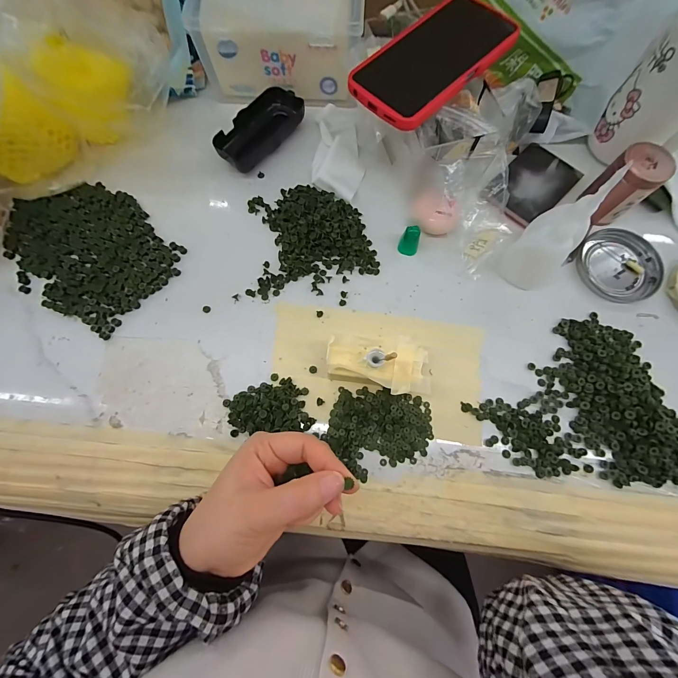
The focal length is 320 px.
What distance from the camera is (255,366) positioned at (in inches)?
11.96

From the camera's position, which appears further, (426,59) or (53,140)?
(426,59)

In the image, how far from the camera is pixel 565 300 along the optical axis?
1.042 feet

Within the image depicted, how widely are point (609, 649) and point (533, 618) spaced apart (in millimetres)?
34

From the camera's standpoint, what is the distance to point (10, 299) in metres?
0.32

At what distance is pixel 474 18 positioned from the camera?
1.233ft

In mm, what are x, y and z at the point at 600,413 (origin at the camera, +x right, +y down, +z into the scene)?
(231, 66, 282)

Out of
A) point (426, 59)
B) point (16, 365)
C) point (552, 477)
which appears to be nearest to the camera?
point (552, 477)

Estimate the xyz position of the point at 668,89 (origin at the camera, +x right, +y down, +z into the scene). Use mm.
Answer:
(294, -223, 286)

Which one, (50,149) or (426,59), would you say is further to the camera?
(426,59)

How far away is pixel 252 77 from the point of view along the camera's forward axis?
1.201ft

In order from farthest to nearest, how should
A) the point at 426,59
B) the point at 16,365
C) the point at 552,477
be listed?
1. the point at 426,59
2. the point at 16,365
3. the point at 552,477

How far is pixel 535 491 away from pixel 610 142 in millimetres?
367

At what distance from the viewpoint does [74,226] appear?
0.34 meters

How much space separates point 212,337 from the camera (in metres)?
0.31

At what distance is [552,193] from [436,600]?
18.43 inches

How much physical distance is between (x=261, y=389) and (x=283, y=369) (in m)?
0.03

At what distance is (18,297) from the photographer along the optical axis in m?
0.32

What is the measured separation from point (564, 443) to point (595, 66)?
0.39m

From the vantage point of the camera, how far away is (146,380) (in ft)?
0.98

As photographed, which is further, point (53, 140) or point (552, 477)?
point (53, 140)

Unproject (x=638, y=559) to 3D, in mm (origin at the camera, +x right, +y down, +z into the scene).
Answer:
(241, 177, 257)

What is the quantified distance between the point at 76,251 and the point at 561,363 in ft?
1.63
